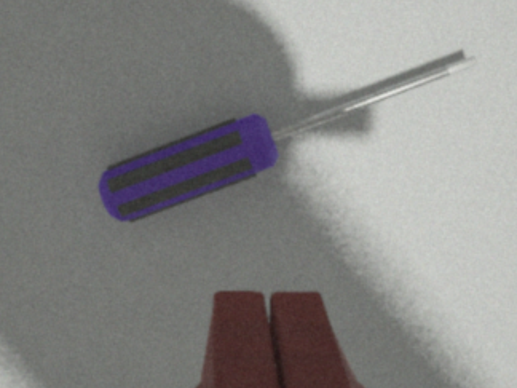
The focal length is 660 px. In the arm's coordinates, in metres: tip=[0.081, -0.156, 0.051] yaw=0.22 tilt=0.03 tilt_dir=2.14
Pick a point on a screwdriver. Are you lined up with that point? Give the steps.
Screwdriver: at (219, 157)
Where the gripper would land: (244, 166)
Gap right in the picture ≈ -0.009 m
Gap up in the picture ≈ 0.003 m
Picture right, in the arm's axes = (cos(yaw), sin(yaw)) = (cos(0.22), sin(0.22)) = (0.976, 0.218)
Picture up, in the arm's axes = (-sin(yaw), cos(yaw)) = (-0.218, 0.976)
Move = gap right × picture right + gap up × picture up = -0.009 × (0.976, 0.218) + 0.003 × (-0.218, 0.976) = (-0.009, 0.001) m
New position = tip + move = (0.081, -0.156) + (-0.009, 0.001) = (0.072, -0.155) m
Length of the move = √((-0.009)² + 0.001²) = 0.009 m
Lined up (within 0.02 m)? 0.009 < 0.02, so yes
